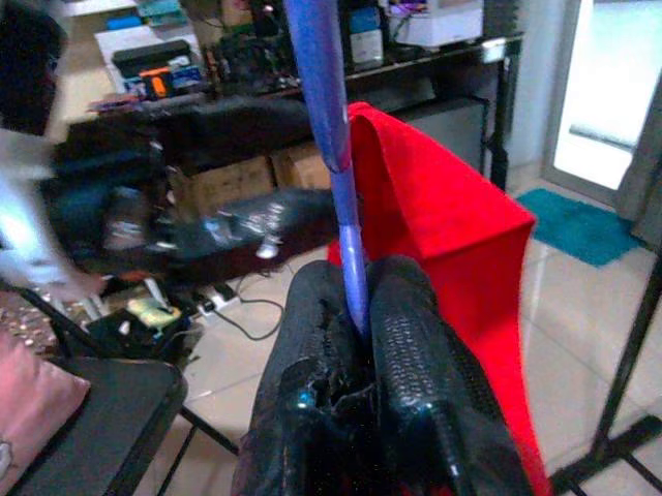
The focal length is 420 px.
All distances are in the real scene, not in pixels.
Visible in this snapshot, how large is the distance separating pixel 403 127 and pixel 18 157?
0.440ft

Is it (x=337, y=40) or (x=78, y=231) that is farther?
(x=78, y=231)

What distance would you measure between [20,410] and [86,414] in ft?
0.346

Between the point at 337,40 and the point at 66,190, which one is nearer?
the point at 337,40

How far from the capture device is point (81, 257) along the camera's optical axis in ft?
0.474

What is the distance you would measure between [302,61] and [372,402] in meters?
0.054

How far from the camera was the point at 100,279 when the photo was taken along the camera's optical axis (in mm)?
158

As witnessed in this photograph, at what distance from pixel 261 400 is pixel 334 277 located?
0.030 meters

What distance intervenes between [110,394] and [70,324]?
6.95 inches

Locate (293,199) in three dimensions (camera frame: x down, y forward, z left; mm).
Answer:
(-14, 136, 13)

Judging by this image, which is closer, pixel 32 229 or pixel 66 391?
pixel 32 229

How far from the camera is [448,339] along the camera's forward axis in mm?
66

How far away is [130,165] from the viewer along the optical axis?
0.146 metres

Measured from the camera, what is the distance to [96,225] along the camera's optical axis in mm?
142

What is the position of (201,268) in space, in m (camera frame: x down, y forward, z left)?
(0.008, 0.137, 0.044)

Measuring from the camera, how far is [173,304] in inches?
54.53

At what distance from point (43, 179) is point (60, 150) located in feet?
0.041

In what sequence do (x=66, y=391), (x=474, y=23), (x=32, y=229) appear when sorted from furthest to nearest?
(x=474, y=23), (x=66, y=391), (x=32, y=229)

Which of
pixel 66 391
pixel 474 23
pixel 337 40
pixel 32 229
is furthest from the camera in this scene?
pixel 474 23

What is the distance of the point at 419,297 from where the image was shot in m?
0.074

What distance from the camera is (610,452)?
0.875 meters

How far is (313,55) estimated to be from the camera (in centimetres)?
6.5

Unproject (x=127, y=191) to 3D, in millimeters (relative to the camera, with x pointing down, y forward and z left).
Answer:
(-18, 145, 72)
